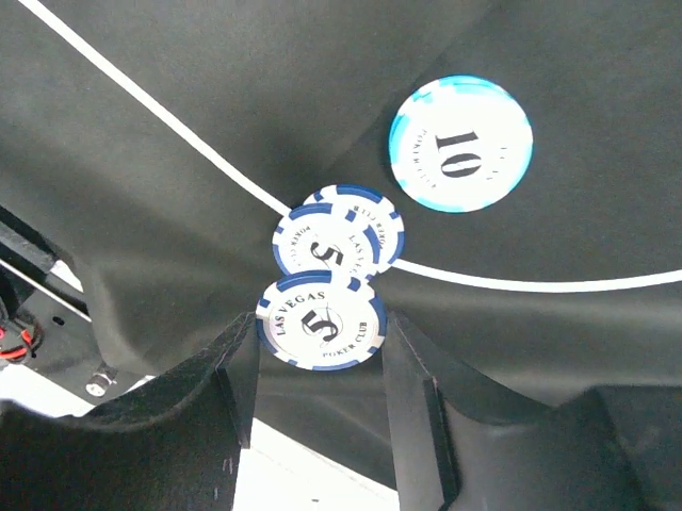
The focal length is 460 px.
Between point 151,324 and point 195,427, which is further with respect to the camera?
point 151,324

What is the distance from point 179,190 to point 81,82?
46mm

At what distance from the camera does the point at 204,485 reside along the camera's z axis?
0.082 metres

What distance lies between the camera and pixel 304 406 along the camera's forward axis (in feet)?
0.789

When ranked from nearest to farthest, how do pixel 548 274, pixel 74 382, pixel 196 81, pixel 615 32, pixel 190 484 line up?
1. pixel 190 484
2. pixel 615 32
3. pixel 196 81
4. pixel 548 274
5. pixel 74 382

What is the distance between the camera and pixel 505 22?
0.124 meters

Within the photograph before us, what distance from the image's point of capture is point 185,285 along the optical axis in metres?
0.189

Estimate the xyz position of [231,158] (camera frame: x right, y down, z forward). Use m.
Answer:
(-0.038, -0.034, 0.159)

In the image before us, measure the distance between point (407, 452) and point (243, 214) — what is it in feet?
0.347

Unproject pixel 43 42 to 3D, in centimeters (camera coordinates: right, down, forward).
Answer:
(-9.4, -6.8, 14.3)

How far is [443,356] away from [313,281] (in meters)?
0.046

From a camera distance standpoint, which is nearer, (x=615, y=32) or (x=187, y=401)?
(x=187, y=401)

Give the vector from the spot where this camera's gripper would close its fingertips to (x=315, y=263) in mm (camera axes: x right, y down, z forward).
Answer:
(-3, -18, 17)

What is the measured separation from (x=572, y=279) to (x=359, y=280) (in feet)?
0.284

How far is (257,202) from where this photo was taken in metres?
0.168

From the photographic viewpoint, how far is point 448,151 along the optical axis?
136 mm

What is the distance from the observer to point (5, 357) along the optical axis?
24.5 cm

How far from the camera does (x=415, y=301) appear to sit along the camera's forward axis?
0.186 metres

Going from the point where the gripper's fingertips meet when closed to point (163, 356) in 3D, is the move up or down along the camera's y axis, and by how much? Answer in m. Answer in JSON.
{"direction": "down", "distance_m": 0.024}

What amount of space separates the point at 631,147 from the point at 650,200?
0.069 feet

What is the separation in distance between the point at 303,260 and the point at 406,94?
6.6 cm

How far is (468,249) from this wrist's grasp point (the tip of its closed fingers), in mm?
60

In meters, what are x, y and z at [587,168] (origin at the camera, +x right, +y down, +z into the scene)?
(0.076, -0.027, 0.144)

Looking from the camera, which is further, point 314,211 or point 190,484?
point 314,211

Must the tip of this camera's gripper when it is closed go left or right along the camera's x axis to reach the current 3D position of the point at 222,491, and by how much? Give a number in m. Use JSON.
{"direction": "left", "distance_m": 0.019}

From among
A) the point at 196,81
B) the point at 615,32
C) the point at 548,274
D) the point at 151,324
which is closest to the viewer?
the point at 615,32

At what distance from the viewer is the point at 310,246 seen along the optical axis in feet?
0.536
